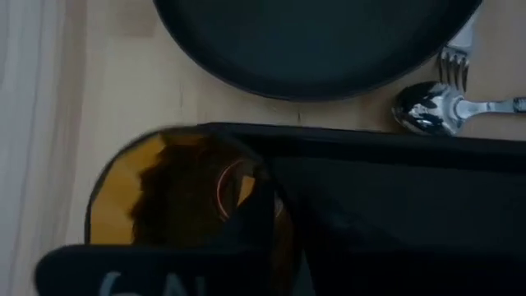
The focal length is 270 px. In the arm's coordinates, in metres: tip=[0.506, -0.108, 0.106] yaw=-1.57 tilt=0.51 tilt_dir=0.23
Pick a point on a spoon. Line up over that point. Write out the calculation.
Spoon: at (431, 109)
Spot straight below the gripper: (294, 192)
Error right in the picture ≈ 0.096 m
Error up in the picture ≈ 0.056 m
Picture right, in the arm's axes = (cos(yaw), sin(yaw)) = (cos(-1.57), sin(-1.57)) = (0.001, -1.000)
Picture up, in the arm's axes = (-sin(yaw), cos(yaw)) = (1.000, 0.001)
Move = error right · picture right + error up · picture up = 0.096 · (0.001, -1.000) + 0.056 · (1.000, 0.001) = (0.056, -0.096) m
Goal = tip + move = (0.506, -0.108) + (0.056, -0.096) = (0.562, -0.204) m
Length of the move = √(0.056² + (-0.096)²) = 0.111 m
Lined up already (within 0.02 m)? 0.111 ≥ 0.02, so no
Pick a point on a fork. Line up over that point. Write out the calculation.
Fork: at (455, 53)
Spot straight below the gripper: (294, 192)
Error right in the picture ≈ 0.127 m
Error up in the picture ≈ 0.106 m
Picture right, in the arm's axes = (cos(yaw), sin(yaw)) = (cos(-1.57), sin(-1.57)) = (0.001, -1.000)
Picture up, in the arm's axes = (-sin(yaw), cos(yaw)) = (1.000, 0.001)
Move = error right · picture right + error up · picture up = 0.127 · (0.001, -1.000) + 0.106 · (1.000, 0.001) = (0.106, -0.127) m
Goal = tip + move = (0.506, -0.108) + (0.106, -0.127) = (0.612, -0.235) m
Length of the move = √(0.106² + (-0.127)²) = 0.165 m
Lined up already (within 0.02 m)? 0.165 ≥ 0.02, so no
